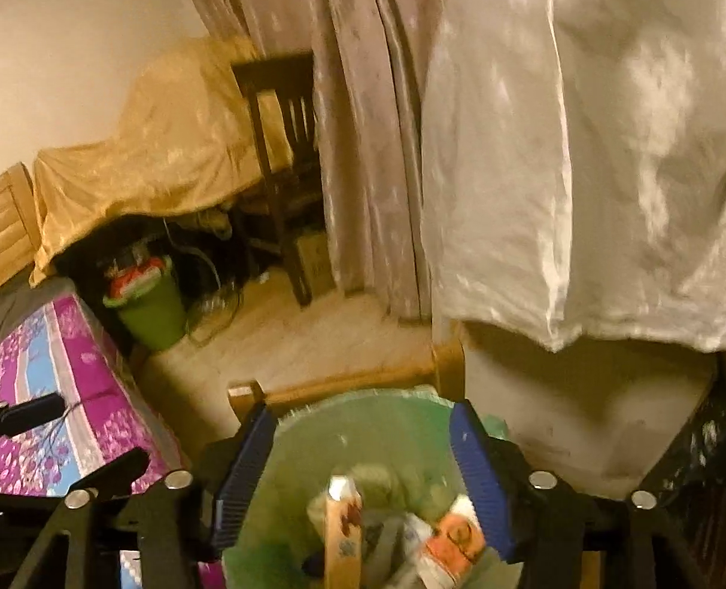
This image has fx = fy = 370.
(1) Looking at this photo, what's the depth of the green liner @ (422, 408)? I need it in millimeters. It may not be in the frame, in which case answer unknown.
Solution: 335 millimeters
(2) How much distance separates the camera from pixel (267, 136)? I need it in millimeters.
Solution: 1259 millimeters
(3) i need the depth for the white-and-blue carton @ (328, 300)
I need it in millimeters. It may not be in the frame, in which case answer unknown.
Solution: unknown
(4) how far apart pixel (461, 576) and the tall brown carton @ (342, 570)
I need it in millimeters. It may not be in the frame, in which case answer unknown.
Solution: 105 millimeters
